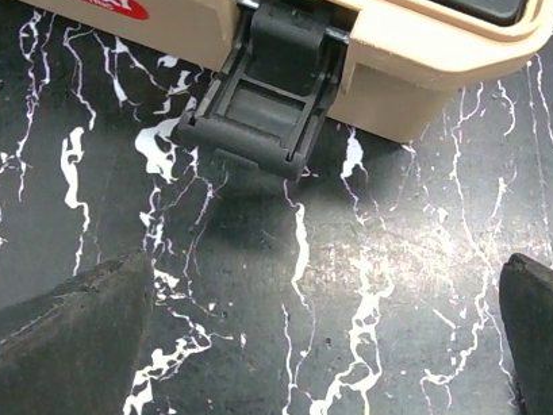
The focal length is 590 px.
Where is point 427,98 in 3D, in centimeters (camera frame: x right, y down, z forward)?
(7.8, -5.6, 29.1)

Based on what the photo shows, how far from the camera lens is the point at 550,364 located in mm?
111

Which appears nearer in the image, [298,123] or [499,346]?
[298,123]

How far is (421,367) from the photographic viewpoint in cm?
35.1

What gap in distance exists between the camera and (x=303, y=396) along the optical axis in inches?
13.75

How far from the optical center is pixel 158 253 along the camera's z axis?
368 millimetres

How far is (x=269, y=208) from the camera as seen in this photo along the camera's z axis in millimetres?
373

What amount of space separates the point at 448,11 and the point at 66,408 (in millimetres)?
176

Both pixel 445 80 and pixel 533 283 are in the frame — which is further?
pixel 445 80

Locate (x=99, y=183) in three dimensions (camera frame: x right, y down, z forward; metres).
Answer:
(-0.110, -0.015, 0.378)

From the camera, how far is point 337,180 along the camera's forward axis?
0.376m

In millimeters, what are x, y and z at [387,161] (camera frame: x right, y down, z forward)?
(73, -30, 378)

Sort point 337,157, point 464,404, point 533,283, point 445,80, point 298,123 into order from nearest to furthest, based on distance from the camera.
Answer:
point 533,283, point 445,80, point 298,123, point 464,404, point 337,157

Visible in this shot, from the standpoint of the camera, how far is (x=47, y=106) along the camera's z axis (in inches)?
15.33

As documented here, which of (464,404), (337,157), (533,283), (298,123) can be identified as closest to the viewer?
(533,283)

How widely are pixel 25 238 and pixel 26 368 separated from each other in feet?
0.992

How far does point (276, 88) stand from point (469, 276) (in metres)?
0.191

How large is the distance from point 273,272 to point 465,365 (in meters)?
0.131

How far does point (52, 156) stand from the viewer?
0.382 m

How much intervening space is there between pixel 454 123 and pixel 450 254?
0.292 ft

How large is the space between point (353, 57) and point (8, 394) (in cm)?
17.3

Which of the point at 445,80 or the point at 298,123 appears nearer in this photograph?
the point at 445,80

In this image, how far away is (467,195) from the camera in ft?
1.223
